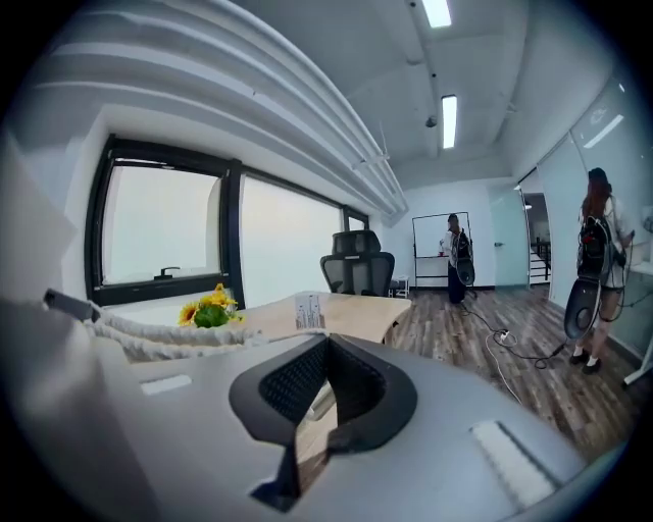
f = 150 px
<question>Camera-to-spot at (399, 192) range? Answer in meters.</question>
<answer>2.29 metres</answer>
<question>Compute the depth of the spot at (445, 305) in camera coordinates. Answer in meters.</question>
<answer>2.16 metres</answer>
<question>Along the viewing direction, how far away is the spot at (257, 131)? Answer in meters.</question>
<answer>0.83 metres</answer>
